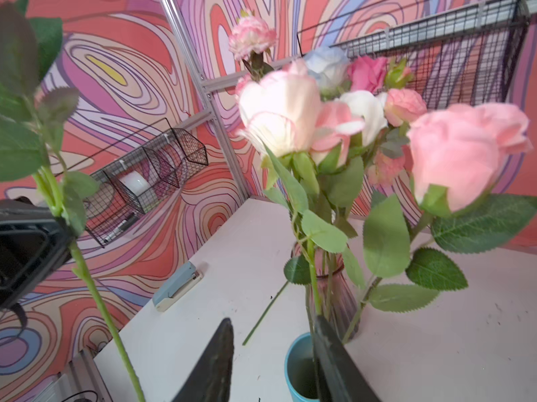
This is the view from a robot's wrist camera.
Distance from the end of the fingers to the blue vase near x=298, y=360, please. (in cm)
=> 25.3
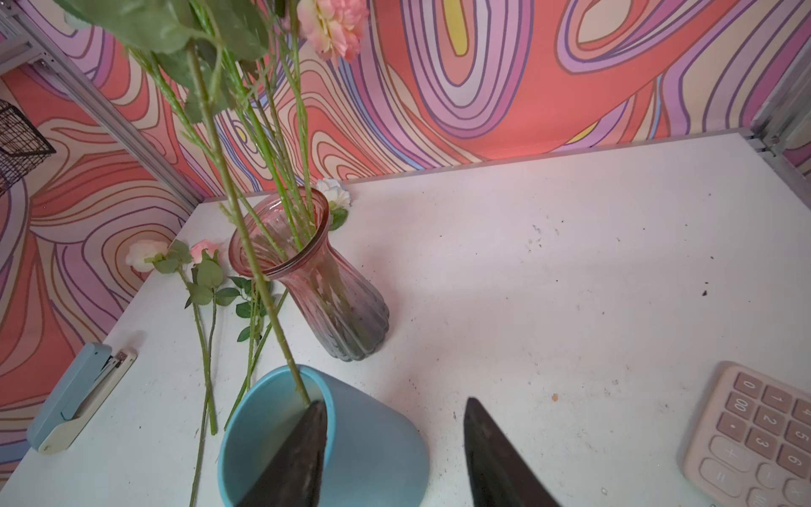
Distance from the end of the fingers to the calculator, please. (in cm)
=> 33.8
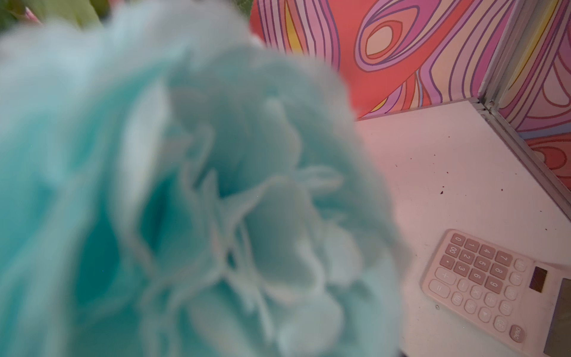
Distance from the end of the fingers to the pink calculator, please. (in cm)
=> 36.5
